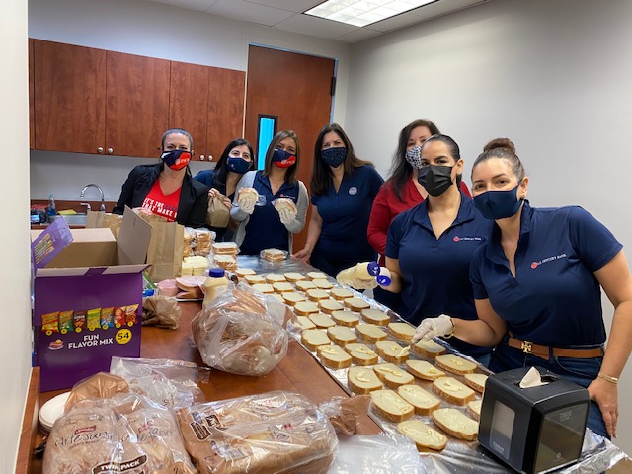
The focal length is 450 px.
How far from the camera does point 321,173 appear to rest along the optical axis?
329cm

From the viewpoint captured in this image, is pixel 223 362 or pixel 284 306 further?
pixel 284 306

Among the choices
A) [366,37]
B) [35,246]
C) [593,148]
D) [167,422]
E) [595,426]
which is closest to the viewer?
[167,422]

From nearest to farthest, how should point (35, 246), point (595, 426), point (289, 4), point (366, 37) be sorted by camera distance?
point (35, 246) < point (595, 426) < point (289, 4) < point (366, 37)

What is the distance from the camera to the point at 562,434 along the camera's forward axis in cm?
101

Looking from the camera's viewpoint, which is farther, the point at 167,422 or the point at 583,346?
the point at 583,346

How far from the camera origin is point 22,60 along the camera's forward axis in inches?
32.9

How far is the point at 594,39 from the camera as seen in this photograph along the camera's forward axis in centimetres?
297

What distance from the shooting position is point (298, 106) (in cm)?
525

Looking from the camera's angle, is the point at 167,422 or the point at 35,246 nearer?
the point at 167,422

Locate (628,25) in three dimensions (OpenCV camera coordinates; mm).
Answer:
(1916, -1298, 2783)

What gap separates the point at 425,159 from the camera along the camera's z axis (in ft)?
7.05

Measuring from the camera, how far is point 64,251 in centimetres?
144

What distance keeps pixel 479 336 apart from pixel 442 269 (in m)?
0.35

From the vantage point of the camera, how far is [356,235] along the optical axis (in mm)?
3295

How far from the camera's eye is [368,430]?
1.07m

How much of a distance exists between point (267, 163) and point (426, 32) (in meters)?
2.32

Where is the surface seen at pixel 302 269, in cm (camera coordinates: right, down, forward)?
(-8, 19, 269)

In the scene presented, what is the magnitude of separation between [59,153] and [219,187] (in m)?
1.87

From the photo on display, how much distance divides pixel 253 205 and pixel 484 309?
167cm

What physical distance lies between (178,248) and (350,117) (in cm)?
398

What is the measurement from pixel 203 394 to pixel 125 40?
4.08 metres

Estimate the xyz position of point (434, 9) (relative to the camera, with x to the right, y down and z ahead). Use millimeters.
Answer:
(1031, -1989, 3969)
